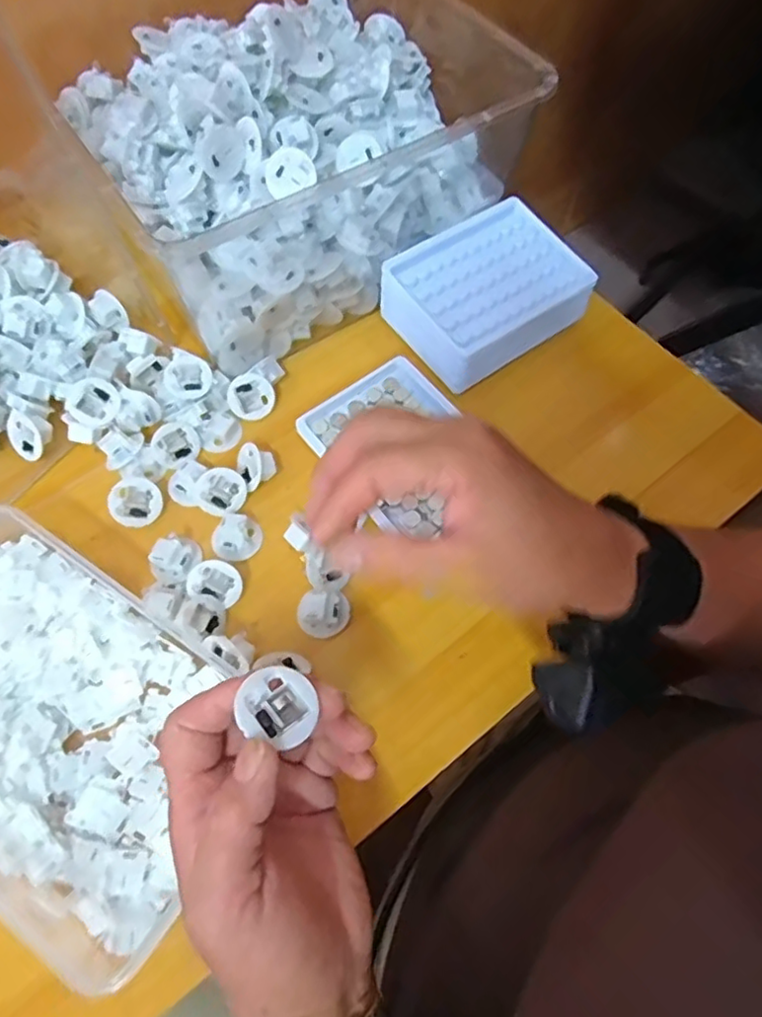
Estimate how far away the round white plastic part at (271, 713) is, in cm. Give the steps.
Opposite edges: (281, 664), (281, 752)
True span ~ 3.6 cm
Apparent span = 752 - 664 = 88 px
Focal length ~ 620 px
Distance = focal length * true span / apparent span = 620 * 3.6 / 88 = 25.4 cm
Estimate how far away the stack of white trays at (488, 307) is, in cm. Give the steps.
Opposite edges: (403, 340), (562, 240)
True span ~ 14.1 cm
Apparent span = sqrt((562 - 403)**2 + (340 - 240)**2) = 188 px
Distance = focal length * true span / apparent span = 620 * 14.1 / 188 = 46.5 cm
